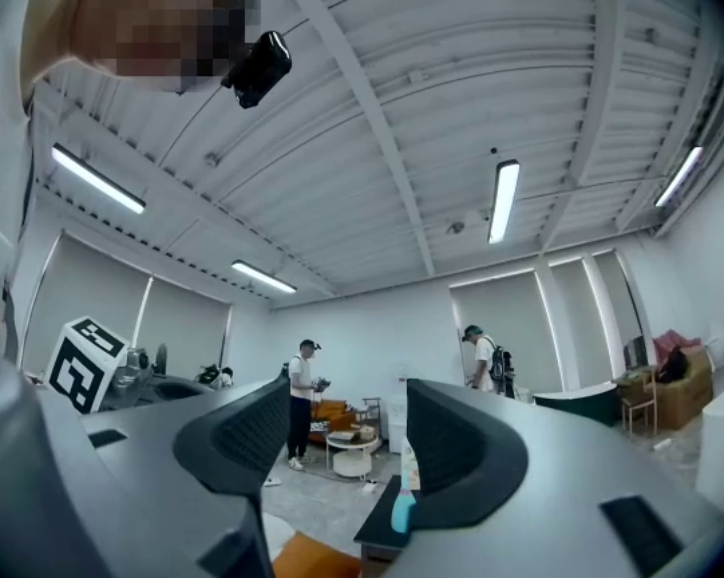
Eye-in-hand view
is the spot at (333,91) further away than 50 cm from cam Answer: yes
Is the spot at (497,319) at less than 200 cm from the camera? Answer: no
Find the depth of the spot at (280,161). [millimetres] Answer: 1400 mm
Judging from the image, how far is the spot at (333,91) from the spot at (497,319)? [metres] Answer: 3.447 m
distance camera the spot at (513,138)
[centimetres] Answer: 120.3 cm
